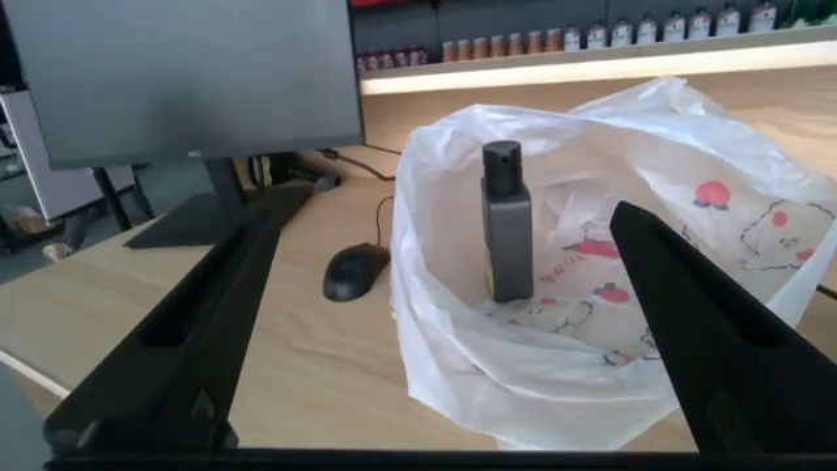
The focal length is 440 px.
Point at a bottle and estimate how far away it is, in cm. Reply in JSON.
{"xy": [505, 229], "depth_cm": 35.3}
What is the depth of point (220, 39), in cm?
56.3
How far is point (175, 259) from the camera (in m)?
0.557
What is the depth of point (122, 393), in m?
0.066
